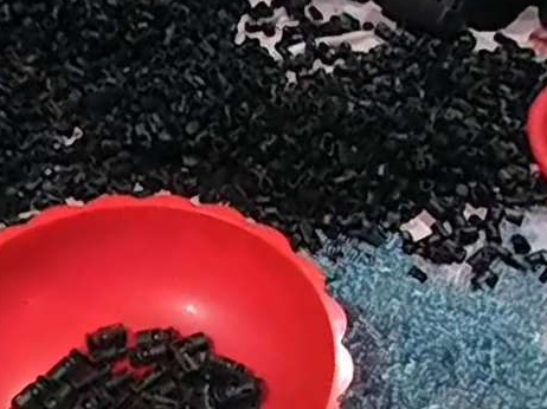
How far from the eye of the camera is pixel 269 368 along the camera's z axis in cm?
46.3

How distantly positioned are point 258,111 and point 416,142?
13.7cm

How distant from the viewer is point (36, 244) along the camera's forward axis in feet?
1.597

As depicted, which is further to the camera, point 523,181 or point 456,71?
point 456,71

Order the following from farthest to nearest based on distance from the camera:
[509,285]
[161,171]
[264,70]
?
[264,70], [161,171], [509,285]

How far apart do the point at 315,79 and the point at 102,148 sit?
9.13 inches

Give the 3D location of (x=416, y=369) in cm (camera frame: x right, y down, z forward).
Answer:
(9.3, 10.8, 48.3)

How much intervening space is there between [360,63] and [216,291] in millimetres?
370

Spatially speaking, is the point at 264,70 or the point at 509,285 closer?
the point at 509,285

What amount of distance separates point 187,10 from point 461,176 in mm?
347

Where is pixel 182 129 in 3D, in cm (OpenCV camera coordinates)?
(-7.6, -6.3, 63.0)

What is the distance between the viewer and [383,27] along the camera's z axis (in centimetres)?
83.7

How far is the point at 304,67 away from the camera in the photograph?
30.40 inches

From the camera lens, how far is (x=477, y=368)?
19.20 inches

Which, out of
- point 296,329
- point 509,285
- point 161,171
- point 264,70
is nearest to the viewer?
point 296,329

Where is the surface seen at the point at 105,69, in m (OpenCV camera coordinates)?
(-0.160, -0.129, 0.717)

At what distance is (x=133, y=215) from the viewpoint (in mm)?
502

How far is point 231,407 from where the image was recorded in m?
0.444

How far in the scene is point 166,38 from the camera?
29.98 inches

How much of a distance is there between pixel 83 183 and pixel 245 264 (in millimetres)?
193

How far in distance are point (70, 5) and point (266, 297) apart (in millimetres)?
421

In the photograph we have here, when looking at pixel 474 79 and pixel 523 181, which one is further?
pixel 474 79

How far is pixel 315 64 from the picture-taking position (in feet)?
2.552
